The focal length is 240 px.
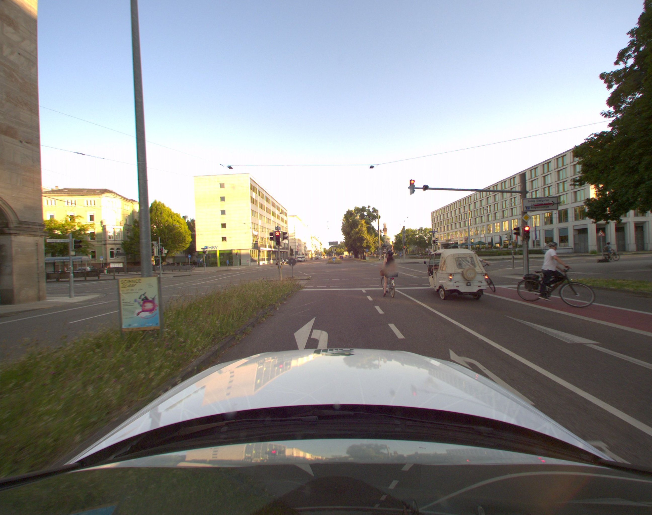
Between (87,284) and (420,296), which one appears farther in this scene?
(87,284)

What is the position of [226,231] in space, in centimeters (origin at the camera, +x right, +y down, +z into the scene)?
(-2583, -599, 6053)

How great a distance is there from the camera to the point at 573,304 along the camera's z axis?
7140 mm

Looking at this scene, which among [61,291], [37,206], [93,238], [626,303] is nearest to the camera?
[626,303]

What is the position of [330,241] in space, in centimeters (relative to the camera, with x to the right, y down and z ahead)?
(-6, -317, 5329)

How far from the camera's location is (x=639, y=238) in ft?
166

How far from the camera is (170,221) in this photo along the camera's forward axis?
54756 mm

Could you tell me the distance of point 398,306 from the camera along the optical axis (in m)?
7.37

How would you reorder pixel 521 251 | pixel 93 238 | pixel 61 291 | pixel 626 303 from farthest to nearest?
pixel 521 251 > pixel 93 238 > pixel 61 291 > pixel 626 303

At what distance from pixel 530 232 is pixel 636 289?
6189 cm

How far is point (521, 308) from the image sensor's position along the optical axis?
680 centimetres

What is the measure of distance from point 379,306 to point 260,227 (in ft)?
217

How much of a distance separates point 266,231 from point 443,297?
70514mm

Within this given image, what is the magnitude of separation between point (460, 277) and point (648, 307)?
15.2 feet

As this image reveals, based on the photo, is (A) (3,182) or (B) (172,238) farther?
(B) (172,238)

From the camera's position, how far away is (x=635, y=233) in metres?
50.1

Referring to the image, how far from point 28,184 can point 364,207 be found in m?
67.4

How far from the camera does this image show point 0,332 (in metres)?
6.63

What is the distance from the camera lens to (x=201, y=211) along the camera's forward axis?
60645mm

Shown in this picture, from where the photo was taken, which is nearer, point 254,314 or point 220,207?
point 254,314

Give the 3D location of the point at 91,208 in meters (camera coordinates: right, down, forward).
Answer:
(-49.88, -9.70, 50.89)

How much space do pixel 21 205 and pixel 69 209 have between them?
55.4 metres

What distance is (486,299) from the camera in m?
8.22
